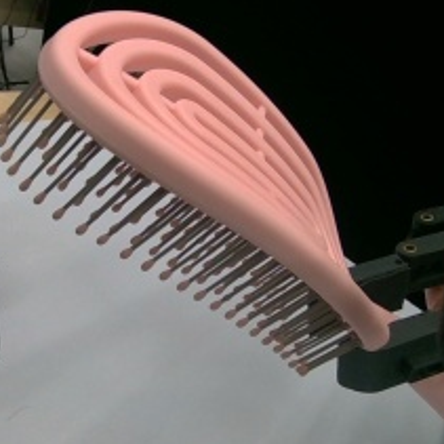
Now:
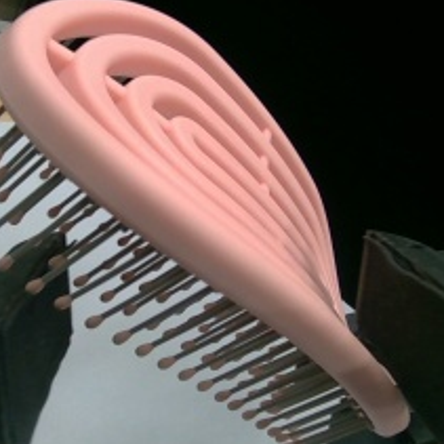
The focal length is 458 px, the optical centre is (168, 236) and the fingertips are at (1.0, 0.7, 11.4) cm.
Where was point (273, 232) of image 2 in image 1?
[269, 189]
